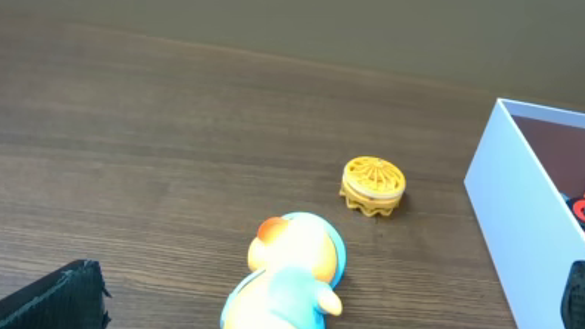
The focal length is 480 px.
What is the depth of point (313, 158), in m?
0.43
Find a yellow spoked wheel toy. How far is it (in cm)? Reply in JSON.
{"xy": [373, 179], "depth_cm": 38.4}
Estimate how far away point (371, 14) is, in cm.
60.1
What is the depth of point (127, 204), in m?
0.34
